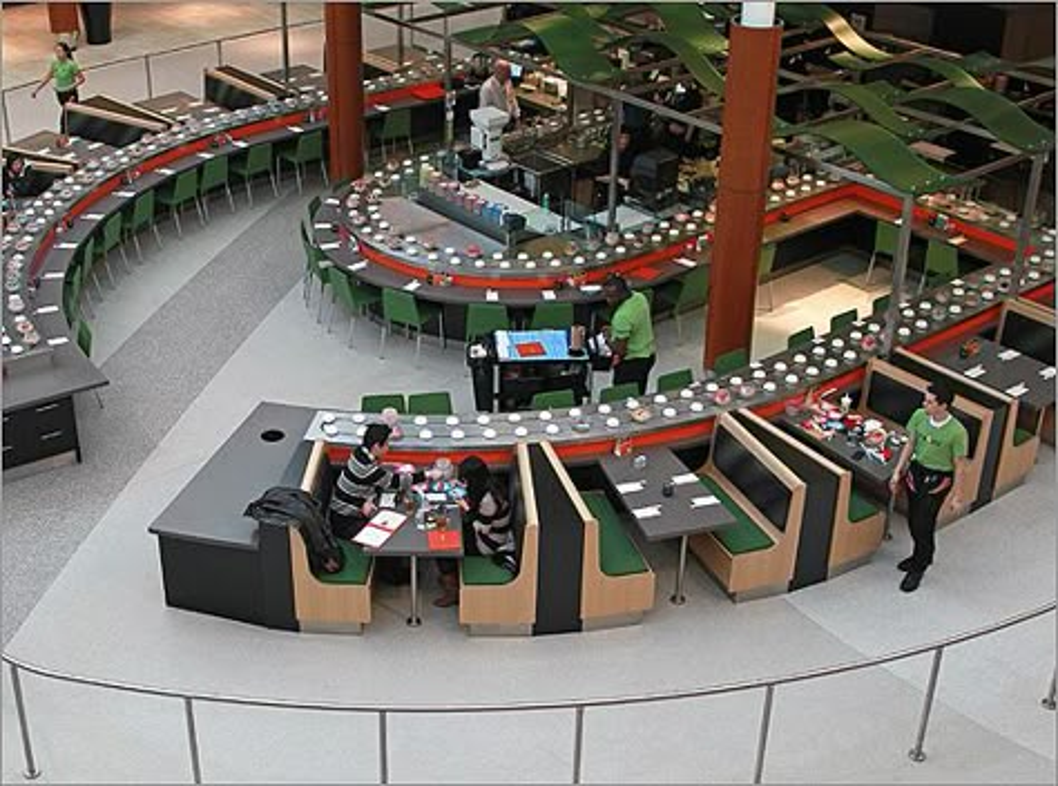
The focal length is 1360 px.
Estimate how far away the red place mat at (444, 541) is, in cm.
896.9
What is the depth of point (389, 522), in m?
9.141
